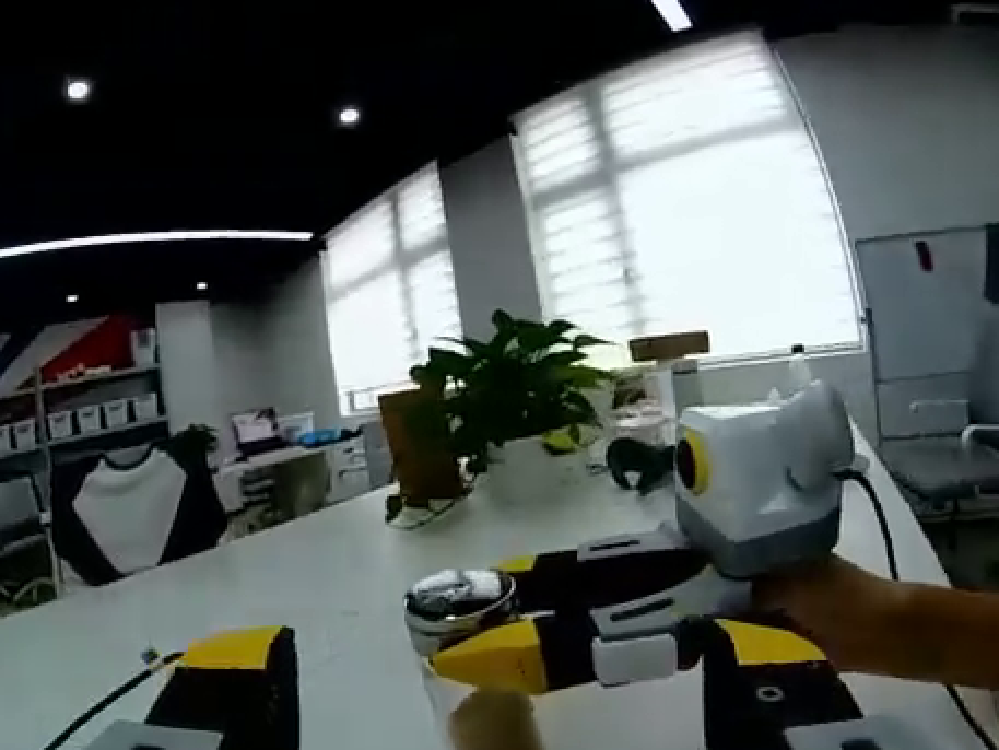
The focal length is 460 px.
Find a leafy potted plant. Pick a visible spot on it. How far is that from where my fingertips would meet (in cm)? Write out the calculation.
Where the fingertips would meet: pixel (494, 605), depth ≈ 12.4 cm
Leafy potted plant: pixel (512, 390), depth ≈ 85.4 cm
Ahead = object depth - fingertip depth = 85.4 - 12.4 = 73.0 cm
Right of the fingertips ≈ 1.9 cm
Down from the fingertips ≈ -12.0 cm
Distance = √(ahead² + right² + down²) = √(73.0² + 1.9² + (-12.0)²) = 74.0 cm
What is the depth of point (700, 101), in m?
1.806
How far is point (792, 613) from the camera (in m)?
0.159
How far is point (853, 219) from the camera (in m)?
1.472
